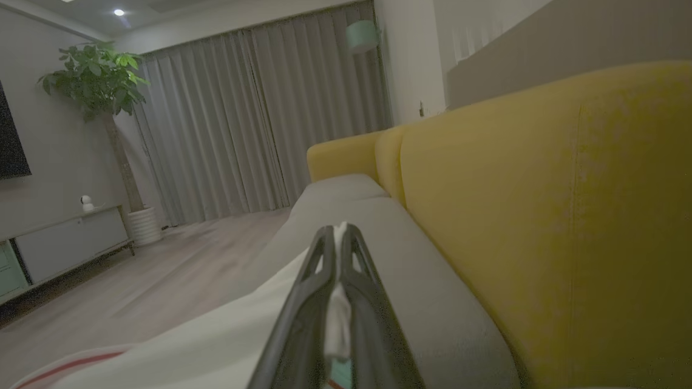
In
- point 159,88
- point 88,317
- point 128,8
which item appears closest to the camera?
point 88,317

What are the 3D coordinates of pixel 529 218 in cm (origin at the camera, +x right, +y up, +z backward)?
(25.0, -3.4, -41.2)

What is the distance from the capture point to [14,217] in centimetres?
192.5

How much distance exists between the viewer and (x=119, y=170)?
3.02 m

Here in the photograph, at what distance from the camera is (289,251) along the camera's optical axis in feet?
2.89

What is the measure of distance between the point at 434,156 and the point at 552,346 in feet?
1.79

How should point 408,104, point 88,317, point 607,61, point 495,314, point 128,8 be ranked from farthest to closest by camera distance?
point 128,8 > point 408,104 > point 88,317 > point 607,61 > point 495,314

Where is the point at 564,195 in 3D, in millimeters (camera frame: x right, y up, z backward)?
(262, -1, -363)

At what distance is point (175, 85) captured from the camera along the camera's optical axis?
344.3 centimetres

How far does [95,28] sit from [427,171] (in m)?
4.04

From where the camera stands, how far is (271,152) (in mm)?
3608

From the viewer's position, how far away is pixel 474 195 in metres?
0.58

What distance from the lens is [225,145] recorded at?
358.4 centimetres

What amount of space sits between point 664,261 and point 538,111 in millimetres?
229

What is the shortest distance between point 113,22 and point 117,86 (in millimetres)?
961

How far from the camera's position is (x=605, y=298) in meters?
0.36

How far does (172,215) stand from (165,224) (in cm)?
14.0

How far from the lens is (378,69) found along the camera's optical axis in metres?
3.49

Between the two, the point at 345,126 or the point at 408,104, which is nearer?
the point at 408,104

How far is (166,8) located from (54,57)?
1.16 m

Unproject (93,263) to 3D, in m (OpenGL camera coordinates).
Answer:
(-2.340, -0.637, -2.601)

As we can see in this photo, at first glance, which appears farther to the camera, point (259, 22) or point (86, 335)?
point (259, 22)

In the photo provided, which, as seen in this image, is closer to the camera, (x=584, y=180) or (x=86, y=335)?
(x=584, y=180)
